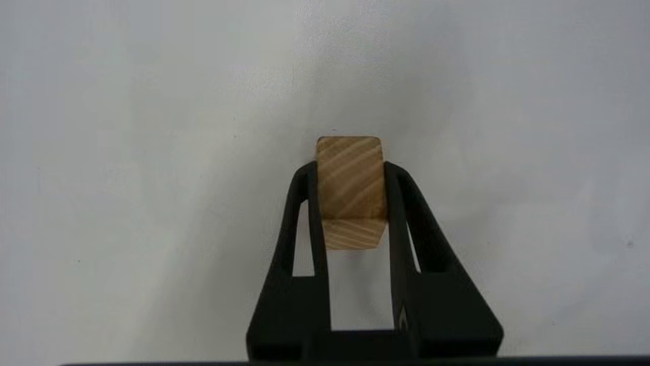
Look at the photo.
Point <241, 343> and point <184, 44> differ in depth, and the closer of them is point <184, 44>.
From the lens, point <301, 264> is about 15 centimetres away.
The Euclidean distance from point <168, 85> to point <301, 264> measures 9 centimetres.
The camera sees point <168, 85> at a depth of 13 centimetres.
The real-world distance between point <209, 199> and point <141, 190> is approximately 3 centimetres.
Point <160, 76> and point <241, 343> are 13 centimetres apart.
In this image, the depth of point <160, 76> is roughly 13 centimetres.
